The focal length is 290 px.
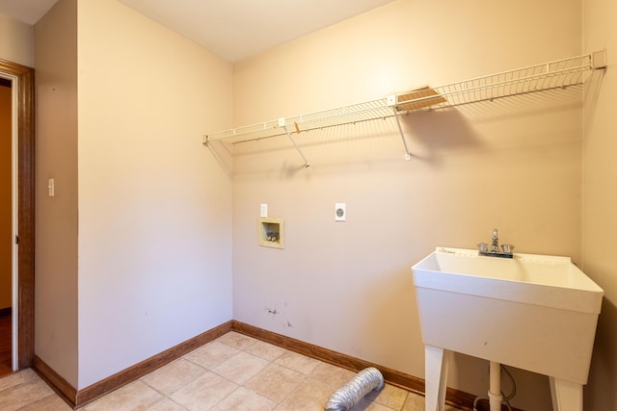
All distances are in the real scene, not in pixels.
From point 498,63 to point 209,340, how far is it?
2.74 metres

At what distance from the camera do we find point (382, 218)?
1.82 metres

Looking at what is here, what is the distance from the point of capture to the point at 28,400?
65.5 inches

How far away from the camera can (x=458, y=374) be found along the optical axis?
1608mm

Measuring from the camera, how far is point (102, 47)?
1725 millimetres

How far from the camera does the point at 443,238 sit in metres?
1.63

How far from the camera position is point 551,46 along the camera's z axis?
53.9 inches

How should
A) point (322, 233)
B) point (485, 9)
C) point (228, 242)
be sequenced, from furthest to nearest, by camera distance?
point (228, 242), point (322, 233), point (485, 9)

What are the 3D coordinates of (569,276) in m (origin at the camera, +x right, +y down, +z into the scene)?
(1.13, 0.31, 1.24)

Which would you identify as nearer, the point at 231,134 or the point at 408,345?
the point at 408,345

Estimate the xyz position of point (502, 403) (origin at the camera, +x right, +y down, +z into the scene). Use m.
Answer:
(1.01, 1.04, 1.49)

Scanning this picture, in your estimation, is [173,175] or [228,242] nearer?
[173,175]

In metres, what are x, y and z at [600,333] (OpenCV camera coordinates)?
(1.20, 0.53, 1.18)

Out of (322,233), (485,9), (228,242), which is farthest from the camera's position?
(228,242)

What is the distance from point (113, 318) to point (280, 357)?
1.15 metres

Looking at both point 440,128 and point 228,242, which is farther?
point 228,242

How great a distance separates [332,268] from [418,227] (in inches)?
26.3

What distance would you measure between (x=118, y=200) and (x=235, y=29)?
56.8 inches

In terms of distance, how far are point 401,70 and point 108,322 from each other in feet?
7.80

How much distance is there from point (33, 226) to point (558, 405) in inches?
119

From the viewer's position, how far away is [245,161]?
8.16 ft

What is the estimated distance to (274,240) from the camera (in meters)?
2.36

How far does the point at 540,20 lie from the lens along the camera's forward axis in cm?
139
